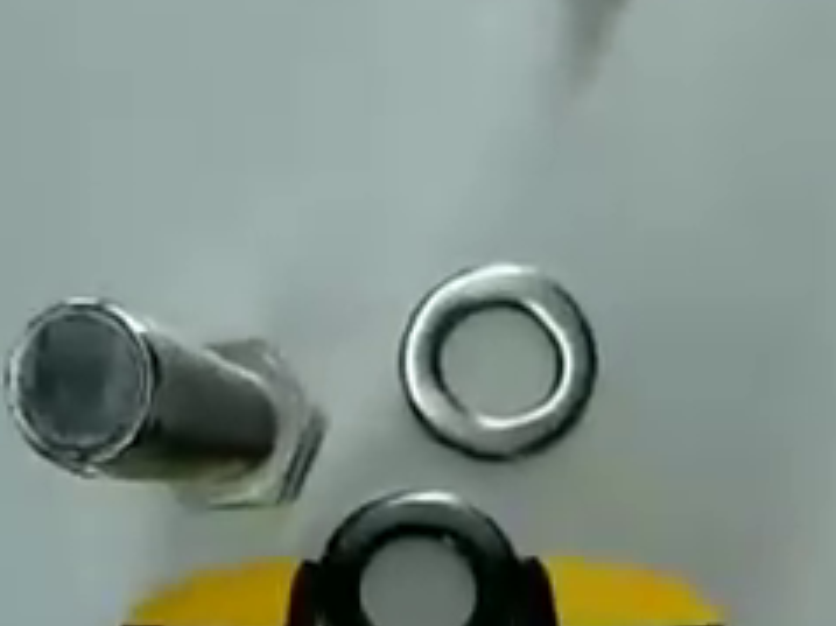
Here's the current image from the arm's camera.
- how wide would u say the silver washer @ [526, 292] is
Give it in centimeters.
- 3.7 centimeters
